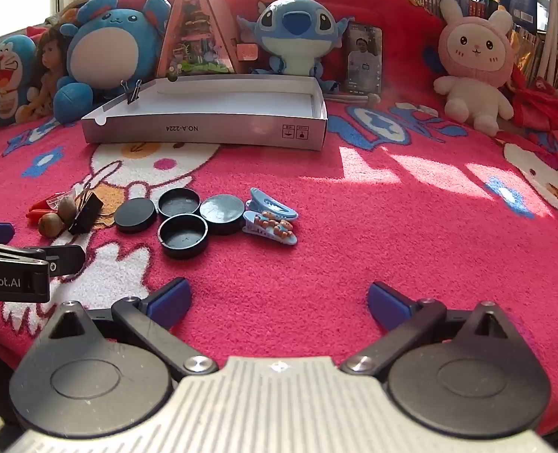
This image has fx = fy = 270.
Q: How far into the scene is pixel (374, 327), counting from the camera?
A: 13.7 centimeters
Q: From where this photo was taken, how far away is pixel (315, 193)?
A: 22.7 centimeters
Q: How far does pixel (322, 255) lie from the point of view of this shot?
A: 17.7 centimeters
Q: Farther one, pixel (300, 356) or pixel (231, 52)?
A: pixel (231, 52)
Q: Guess how far pixel (180, 36) is from the lens.
A: 40.8 centimeters
Q: Compute the depth of pixel (201, 34) in camera coordinates.
A: 40.5 centimeters
